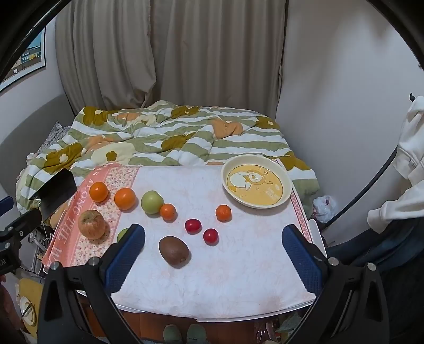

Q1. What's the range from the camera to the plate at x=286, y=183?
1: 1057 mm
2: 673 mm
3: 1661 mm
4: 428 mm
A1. 4

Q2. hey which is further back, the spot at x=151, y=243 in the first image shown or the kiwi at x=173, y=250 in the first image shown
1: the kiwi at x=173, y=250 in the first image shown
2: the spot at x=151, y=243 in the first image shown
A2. 2

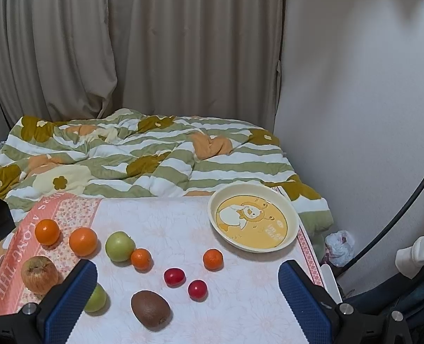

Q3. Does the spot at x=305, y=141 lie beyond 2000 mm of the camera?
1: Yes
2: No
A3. 2

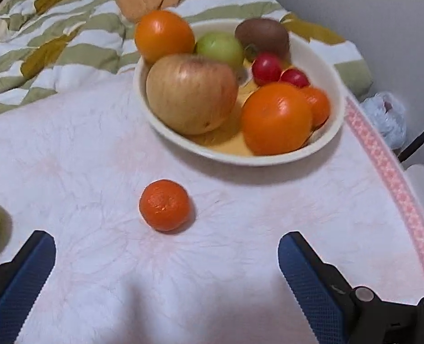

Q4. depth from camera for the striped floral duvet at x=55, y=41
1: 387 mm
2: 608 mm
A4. 2

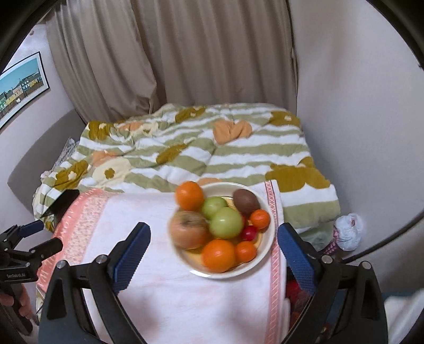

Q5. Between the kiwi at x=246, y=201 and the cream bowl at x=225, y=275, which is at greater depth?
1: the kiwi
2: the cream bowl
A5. 1

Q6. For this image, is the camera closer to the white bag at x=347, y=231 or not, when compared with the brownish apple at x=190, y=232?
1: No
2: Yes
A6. 1

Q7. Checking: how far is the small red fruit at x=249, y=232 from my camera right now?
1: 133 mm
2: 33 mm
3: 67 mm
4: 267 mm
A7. 4

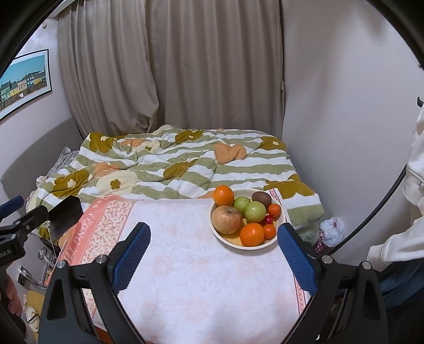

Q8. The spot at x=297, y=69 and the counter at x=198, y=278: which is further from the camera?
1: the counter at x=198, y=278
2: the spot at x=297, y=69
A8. 2

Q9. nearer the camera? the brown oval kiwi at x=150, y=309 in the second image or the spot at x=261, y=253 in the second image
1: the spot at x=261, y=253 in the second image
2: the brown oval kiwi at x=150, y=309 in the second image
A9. 2

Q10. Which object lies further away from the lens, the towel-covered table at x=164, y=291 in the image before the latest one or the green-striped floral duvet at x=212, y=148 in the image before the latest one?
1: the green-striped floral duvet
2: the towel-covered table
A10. 1

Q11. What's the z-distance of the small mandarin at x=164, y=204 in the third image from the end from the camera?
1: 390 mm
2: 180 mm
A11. 2

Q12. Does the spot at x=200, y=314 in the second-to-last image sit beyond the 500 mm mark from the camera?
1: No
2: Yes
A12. 1

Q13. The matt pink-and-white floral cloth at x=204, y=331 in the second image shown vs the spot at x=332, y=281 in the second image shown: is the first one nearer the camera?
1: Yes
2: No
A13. 1

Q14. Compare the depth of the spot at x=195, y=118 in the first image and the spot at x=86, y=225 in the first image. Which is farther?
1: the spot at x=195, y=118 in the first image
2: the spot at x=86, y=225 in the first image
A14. 1

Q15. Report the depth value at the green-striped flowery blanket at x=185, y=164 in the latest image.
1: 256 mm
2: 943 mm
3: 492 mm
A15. 2

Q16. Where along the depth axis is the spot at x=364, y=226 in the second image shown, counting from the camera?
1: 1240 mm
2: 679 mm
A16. 2

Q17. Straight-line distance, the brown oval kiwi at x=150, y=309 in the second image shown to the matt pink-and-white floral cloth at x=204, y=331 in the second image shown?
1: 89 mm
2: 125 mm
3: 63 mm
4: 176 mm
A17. 1

